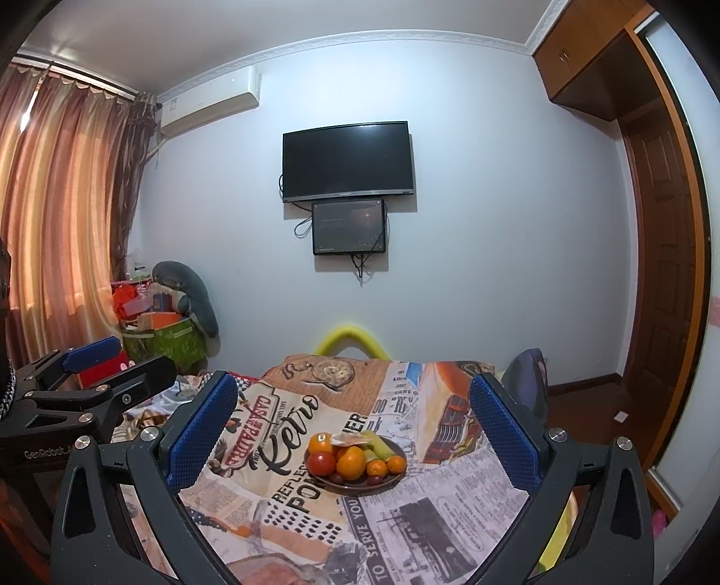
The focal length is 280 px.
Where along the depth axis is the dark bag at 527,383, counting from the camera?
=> 4.1 feet.
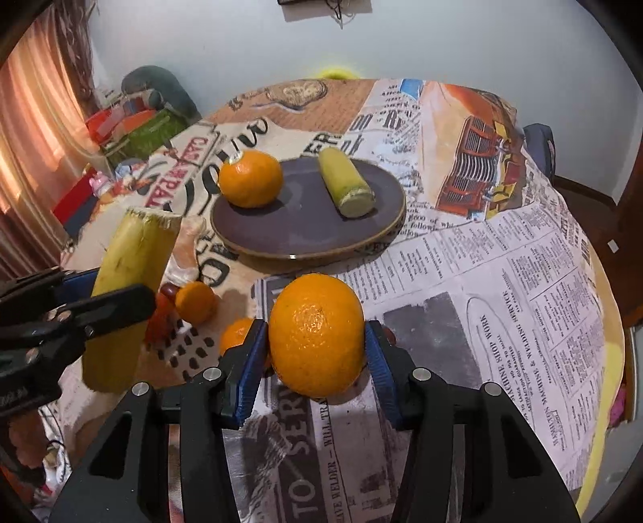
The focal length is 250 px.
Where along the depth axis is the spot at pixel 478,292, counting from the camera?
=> 0.5 feet.
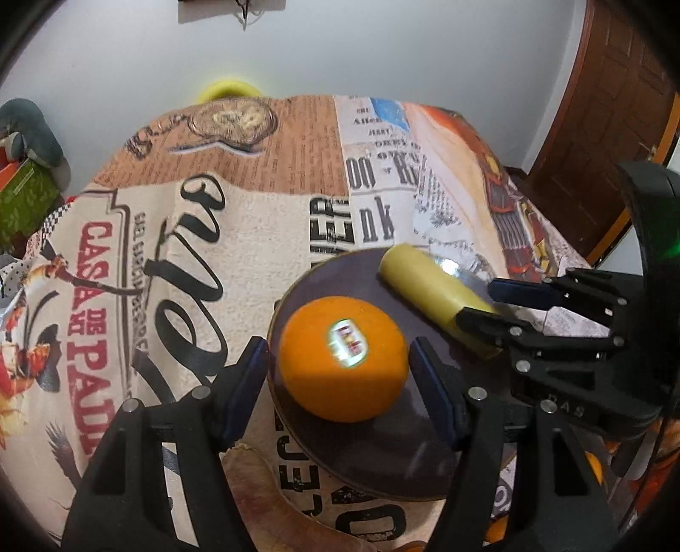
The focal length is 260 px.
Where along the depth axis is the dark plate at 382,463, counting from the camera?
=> 0.4 feet.
